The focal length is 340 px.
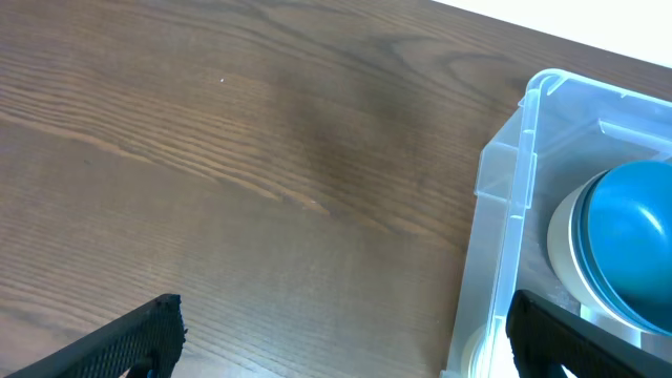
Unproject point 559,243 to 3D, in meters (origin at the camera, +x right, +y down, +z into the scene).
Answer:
(0.230, 0.056, 0.353)

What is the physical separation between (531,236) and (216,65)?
0.448 metres

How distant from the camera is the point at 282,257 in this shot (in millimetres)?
381

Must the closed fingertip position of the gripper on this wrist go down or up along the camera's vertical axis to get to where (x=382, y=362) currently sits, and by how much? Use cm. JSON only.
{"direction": "down", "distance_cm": 15.0}

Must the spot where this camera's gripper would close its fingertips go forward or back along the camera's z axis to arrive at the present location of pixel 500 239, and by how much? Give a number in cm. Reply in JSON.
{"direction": "forward", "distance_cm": 18.4}

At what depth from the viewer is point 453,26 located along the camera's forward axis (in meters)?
0.490

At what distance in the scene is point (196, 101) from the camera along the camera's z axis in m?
0.424

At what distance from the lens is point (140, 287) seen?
0.359 m

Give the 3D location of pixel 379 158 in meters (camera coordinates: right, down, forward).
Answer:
(0.051, -0.039, 0.424)

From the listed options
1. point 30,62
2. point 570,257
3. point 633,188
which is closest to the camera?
point 570,257

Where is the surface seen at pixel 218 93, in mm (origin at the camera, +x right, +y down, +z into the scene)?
(-151, -121, 430)

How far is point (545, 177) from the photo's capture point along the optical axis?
1.403 feet

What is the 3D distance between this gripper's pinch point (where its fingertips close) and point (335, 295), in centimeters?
29.1

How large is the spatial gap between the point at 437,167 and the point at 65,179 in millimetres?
436

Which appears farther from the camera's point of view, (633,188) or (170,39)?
(170,39)

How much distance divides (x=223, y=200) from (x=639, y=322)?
0.428 m

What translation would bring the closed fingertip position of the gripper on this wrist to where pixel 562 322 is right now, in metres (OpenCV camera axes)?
(0.049, -0.005, -0.022)

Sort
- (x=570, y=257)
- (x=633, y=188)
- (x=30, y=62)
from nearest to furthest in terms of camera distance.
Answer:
(x=570, y=257) → (x=633, y=188) → (x=30, y=62)

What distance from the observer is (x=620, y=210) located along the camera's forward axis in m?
0.382

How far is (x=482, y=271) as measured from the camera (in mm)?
392

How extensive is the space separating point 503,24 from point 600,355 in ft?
1.811

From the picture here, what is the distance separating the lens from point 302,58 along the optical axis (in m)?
0.454

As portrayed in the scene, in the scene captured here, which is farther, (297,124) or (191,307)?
(297,124)

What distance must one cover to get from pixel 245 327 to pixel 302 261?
0.090 metres

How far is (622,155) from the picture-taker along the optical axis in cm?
37.2

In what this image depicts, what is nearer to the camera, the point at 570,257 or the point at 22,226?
the point at 570,257

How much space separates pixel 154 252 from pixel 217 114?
17.7 centimetres
